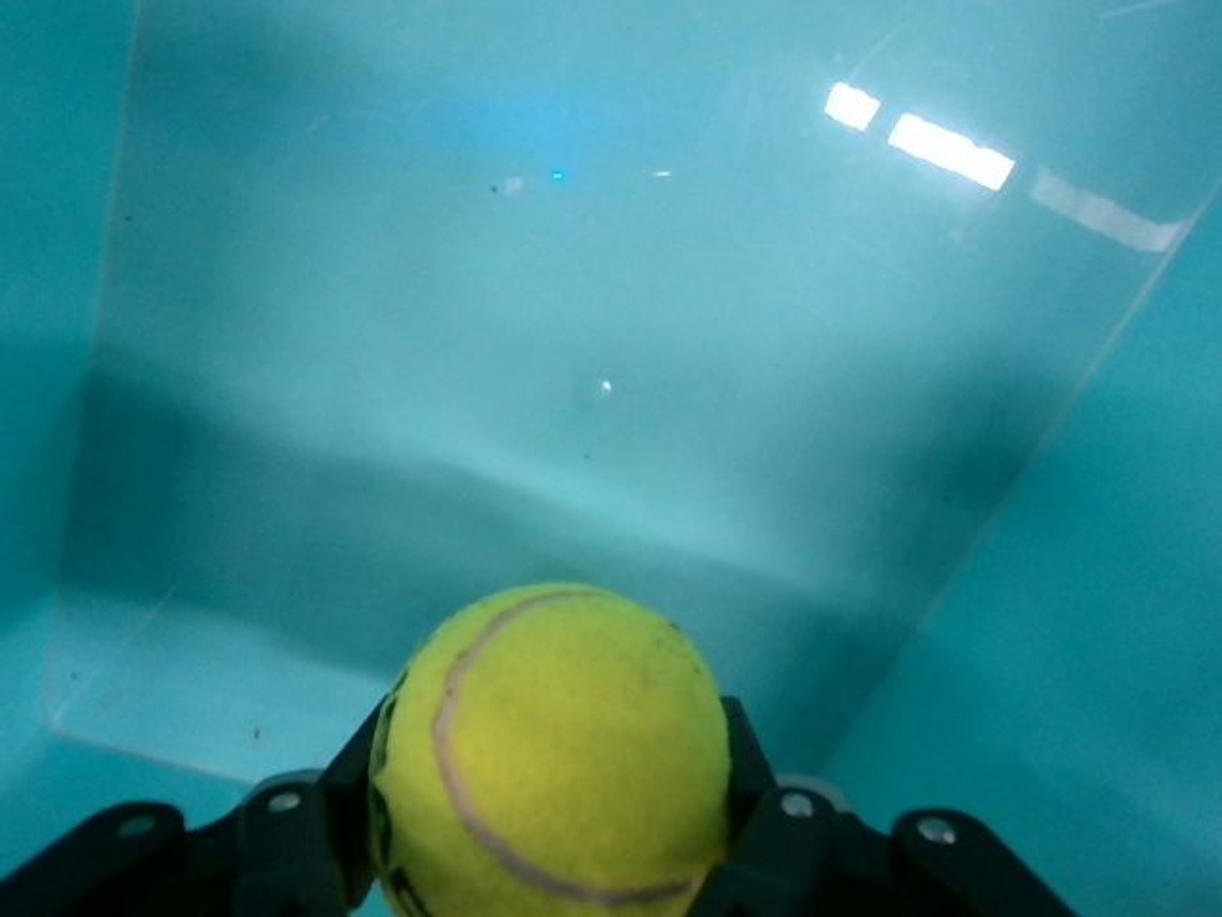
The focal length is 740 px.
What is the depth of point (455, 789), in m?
0.120
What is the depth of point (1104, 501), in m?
0.162
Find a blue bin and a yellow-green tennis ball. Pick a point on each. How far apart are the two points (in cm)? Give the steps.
Blue bin: at (791, 323), depth ≈ 16.9 cm
Yellow-green tennis ball: at (548, 763), depth ≈ 12.2 cm
Gap across the image ≈ 9.6 cm
Depth gap = 16.9 − 12.2 = 4.7 cm
Distance = √(gap across the image² + depth gap²) = √(9.6² + 4.7²) = 10.7 cm
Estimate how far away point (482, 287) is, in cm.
16.2
